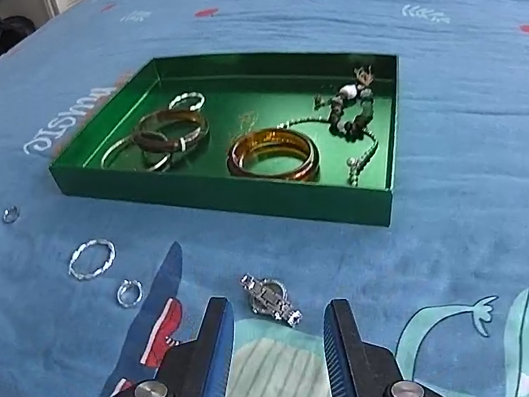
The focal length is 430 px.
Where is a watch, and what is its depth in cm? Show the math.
Pixel: (270, 298)
Endpoints: (243, 287), (299, 310)
Apparent span = √((299 − 243)² + (310 − 287)²) = 61 px
Real span ≈ 3.8 cm
Depth = focal length × real span / apparent span = 430 × 3.8 / 61 = 26.8 cm
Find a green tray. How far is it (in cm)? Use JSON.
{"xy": [214, 198], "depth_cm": 31.9}
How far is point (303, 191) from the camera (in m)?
0.293
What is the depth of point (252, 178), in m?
0.300
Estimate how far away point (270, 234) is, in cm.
30.4
